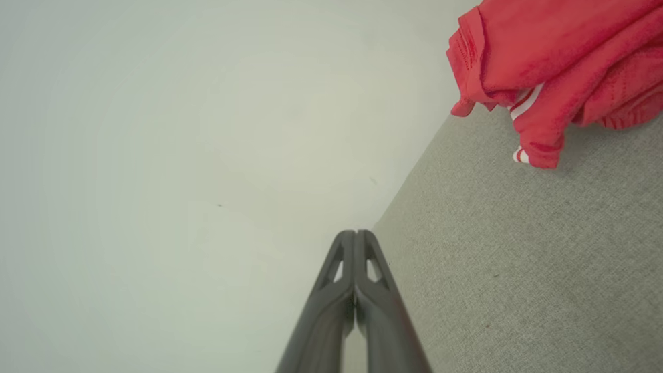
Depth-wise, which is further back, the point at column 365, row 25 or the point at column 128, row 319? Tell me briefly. Looks like the point at column 128, row 319.
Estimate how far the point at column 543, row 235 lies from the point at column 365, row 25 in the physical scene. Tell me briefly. Estimated: 0.442 m.
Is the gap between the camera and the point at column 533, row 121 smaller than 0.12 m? no
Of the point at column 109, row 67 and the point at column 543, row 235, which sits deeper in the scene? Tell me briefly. The point at column 109, row 67 is the farther one.
